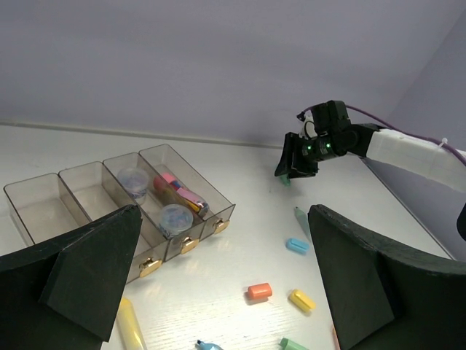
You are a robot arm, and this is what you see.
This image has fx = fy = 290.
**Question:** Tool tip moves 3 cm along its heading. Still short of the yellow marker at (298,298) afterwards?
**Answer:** yes

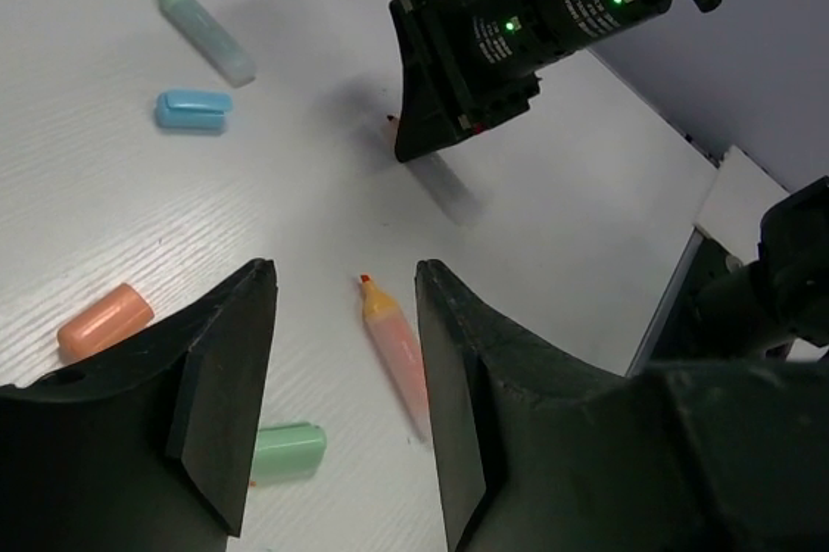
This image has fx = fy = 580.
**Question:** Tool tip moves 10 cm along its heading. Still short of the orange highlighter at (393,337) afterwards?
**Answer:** no

